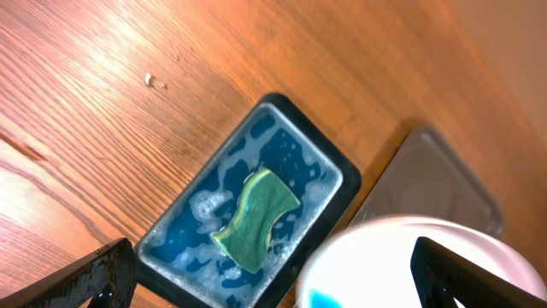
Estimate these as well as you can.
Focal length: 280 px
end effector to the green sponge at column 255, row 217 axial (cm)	22.5
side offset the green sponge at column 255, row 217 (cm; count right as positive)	-2.4
